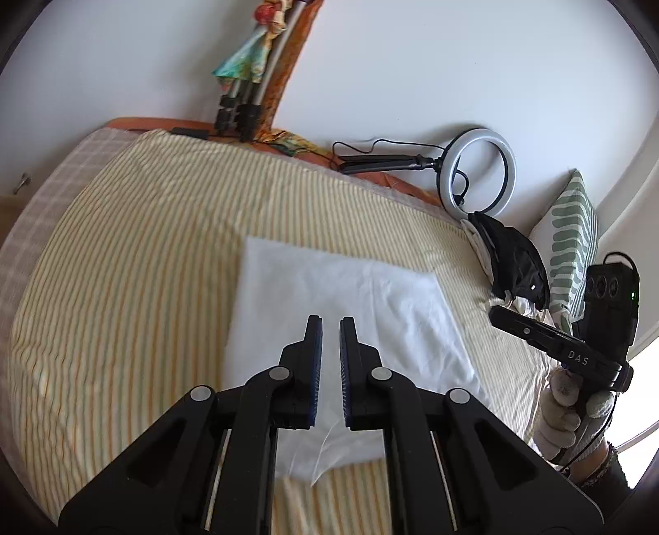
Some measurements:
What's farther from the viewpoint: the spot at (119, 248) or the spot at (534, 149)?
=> The spot at (534, 149)
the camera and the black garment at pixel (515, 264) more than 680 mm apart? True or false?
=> False
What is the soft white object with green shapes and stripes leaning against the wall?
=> It is a pillow.
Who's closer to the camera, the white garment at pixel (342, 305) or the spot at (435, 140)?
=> The white garment at pixel (342, 305)
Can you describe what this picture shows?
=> Black gripper jaws reach over a bed with a striped cover and a white cloth laid on it, while a gloved hand holds another black device at the right.
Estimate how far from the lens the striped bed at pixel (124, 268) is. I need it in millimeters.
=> Approx. 172 mm
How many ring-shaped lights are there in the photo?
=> Just one
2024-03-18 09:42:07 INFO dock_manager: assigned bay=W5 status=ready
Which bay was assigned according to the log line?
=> W5
